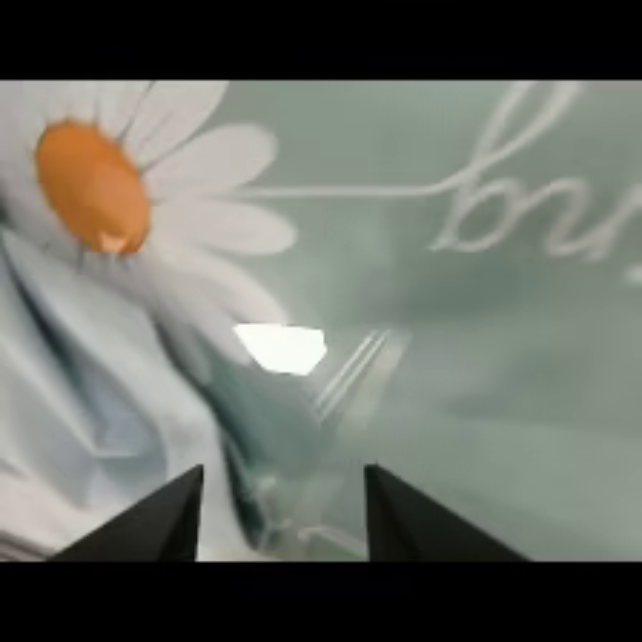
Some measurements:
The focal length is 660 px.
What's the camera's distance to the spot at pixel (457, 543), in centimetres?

approx. 13.9 centimetres

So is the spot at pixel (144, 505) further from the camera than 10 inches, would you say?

no

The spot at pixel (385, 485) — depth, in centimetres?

approx. 17.6 centimetres

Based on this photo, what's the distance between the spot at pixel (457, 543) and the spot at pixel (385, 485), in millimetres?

approx. 38 millimetres

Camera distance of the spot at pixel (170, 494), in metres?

approx. 0.168 metres

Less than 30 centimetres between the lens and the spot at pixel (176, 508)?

yes

